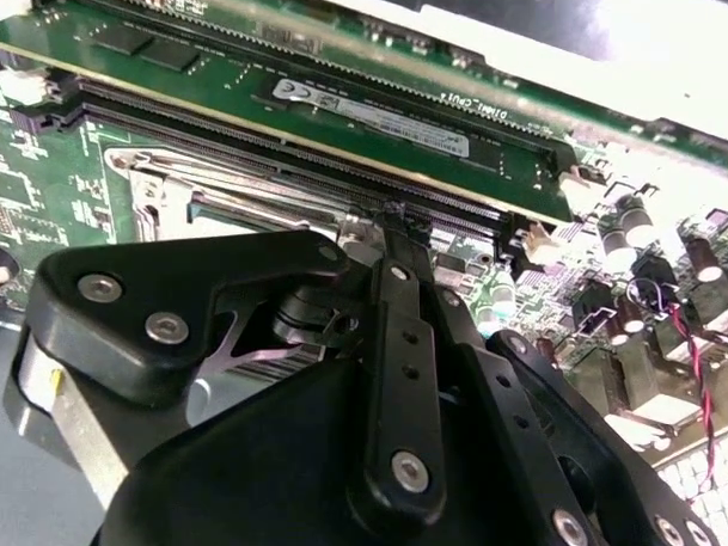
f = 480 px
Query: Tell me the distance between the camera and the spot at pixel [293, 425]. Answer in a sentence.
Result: It's 3 in away.
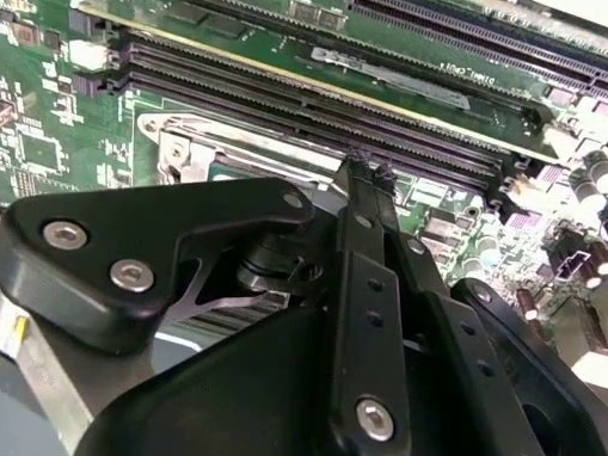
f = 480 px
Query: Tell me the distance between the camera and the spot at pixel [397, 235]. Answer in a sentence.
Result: It's 5 in away.
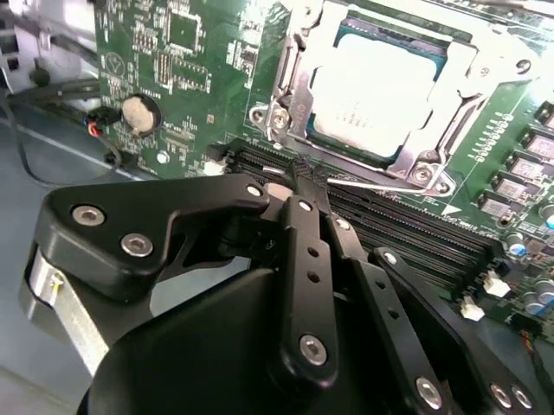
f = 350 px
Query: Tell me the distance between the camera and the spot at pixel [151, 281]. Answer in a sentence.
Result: It's 3 in away.
